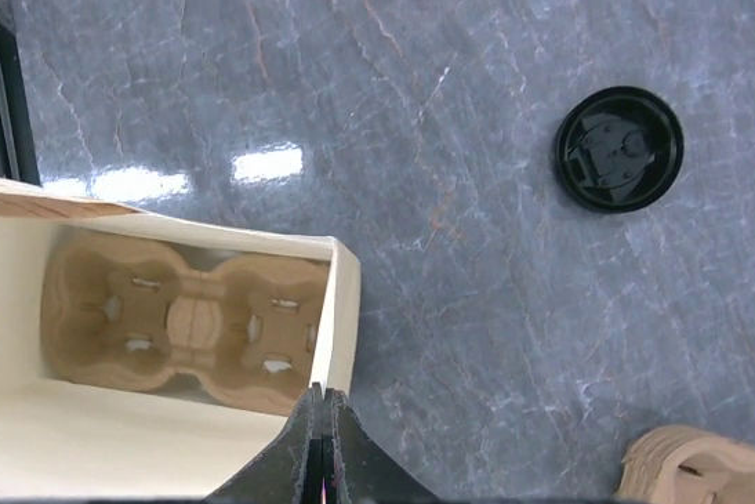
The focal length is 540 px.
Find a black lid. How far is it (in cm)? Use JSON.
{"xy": [620, 138], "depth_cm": 40.4}
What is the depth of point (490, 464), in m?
0.43
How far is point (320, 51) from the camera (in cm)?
40.9
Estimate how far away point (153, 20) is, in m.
0.40
